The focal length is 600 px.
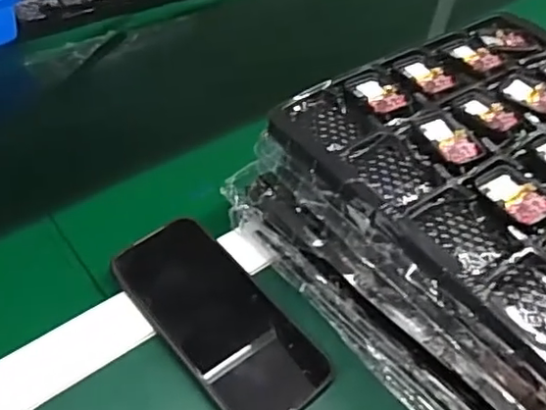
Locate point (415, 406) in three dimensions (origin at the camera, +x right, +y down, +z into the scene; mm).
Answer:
(87, 125, 414)

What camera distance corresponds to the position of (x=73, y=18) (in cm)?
67.2

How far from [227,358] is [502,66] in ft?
0.983

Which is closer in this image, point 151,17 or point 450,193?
point 450,193

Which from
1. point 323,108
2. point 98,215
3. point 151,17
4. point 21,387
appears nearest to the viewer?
point 21,387

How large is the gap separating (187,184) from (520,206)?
0.946 ft

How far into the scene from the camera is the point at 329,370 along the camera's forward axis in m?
0.422

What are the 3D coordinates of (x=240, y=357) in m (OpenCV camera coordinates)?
(-0.023, 0.095, 0.403)

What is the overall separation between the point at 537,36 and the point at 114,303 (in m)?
0.401

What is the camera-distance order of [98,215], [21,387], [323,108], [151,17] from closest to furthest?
[21,387], [323,108], [98,215], [151,17]

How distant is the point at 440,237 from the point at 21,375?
27.2 centimetres

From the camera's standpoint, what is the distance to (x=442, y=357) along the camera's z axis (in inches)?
14.87

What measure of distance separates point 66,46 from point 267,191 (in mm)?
397

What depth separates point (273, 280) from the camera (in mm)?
463

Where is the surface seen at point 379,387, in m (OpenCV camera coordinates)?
(0.067, 0.118, 0.428)

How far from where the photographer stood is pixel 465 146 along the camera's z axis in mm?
414

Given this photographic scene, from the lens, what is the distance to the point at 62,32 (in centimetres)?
67.9

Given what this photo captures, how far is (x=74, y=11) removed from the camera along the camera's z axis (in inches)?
26.28

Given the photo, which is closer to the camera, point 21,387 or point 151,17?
point 21,387

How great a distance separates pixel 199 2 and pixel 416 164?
0.467m

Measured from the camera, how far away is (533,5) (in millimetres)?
1209

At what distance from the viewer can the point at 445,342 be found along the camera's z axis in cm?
37.3
